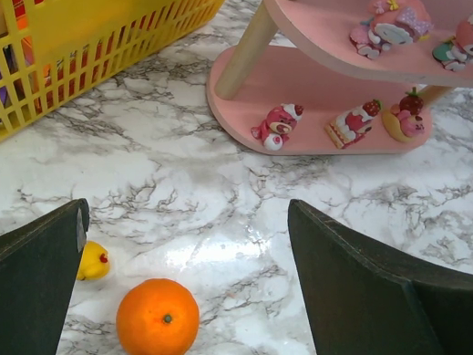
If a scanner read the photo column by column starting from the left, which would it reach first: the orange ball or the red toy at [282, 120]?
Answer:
the orange ball
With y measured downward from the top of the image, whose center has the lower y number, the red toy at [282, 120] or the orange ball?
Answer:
the red toy
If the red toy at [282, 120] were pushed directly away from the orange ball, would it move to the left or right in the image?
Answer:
right
